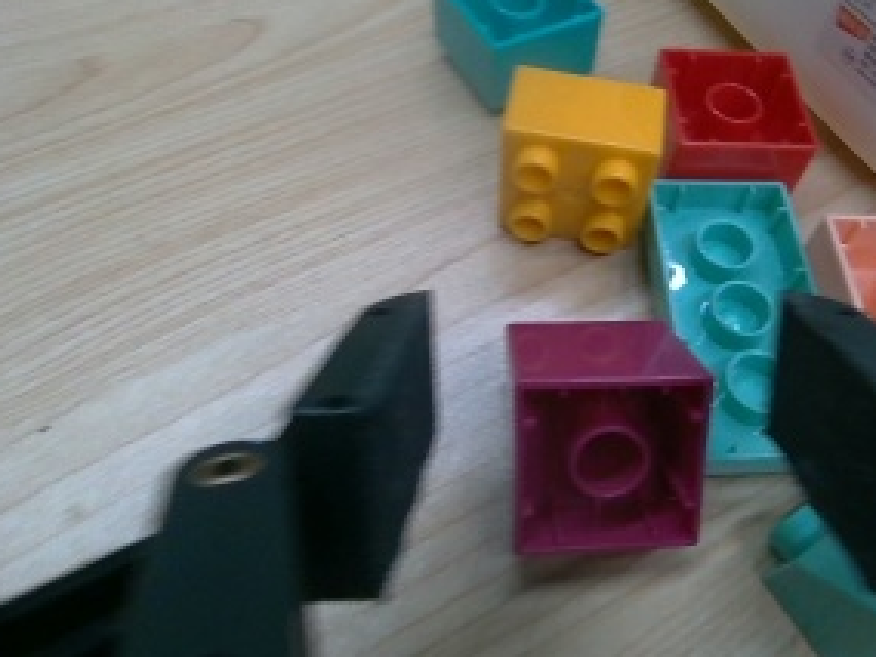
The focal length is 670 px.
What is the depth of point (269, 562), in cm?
5.2
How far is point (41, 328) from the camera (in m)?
0.133
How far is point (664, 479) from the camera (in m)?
0.116
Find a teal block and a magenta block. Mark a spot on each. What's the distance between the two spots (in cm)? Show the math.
Teal block: pixel (723, 251), depth ≈ 14.5 cm
Magenta block: pixel (609, 377), depth ≈ 10.2 cm
Offset in the image plane ≈ 3.7 cm
Depth offset = 14.5 − 10.2 = 4.3 cm
Distance = √(offset in the image plane² + depth offset²) = √(3.7² + 4.3²) = 5.7 cm
